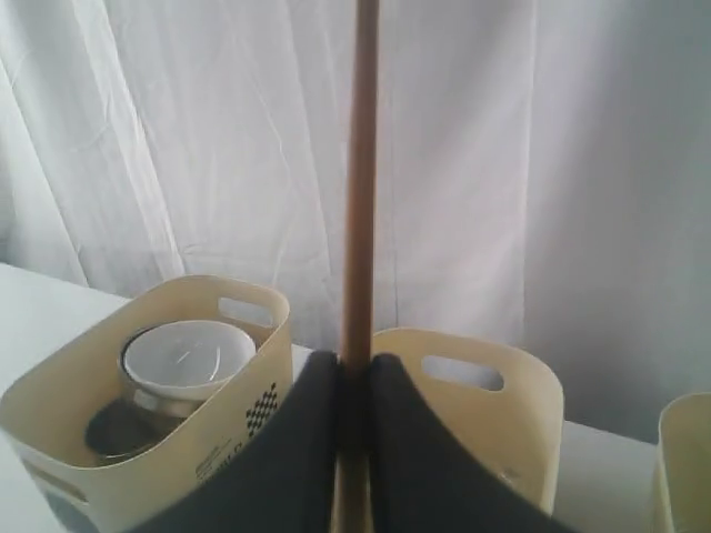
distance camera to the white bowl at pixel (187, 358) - 21.5 inches
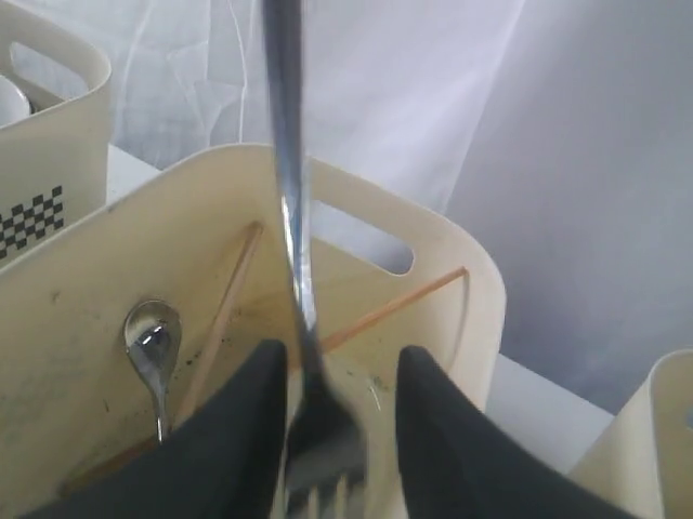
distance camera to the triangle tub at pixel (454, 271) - 11.6 inches
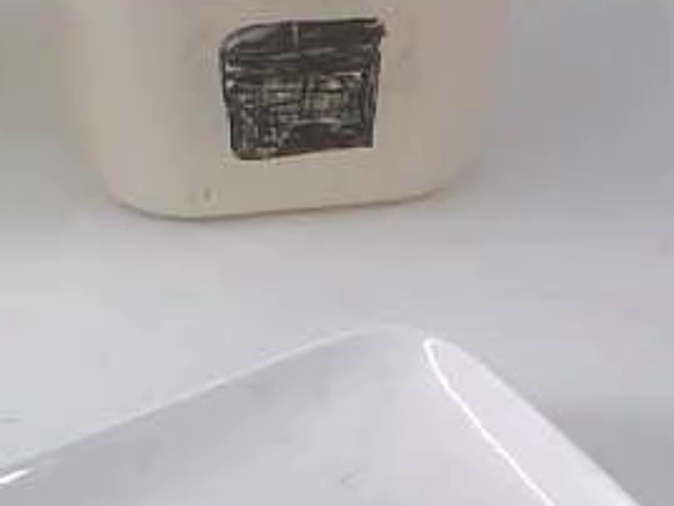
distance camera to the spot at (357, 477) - 14.2 inches
